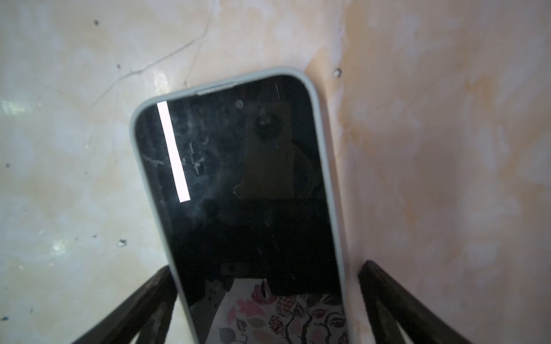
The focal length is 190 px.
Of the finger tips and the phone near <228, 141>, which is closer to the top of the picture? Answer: the phone near <228, 141>
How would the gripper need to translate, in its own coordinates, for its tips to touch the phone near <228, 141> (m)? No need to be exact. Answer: left by 0.01m, up by 0.06m, forward by 0.01m
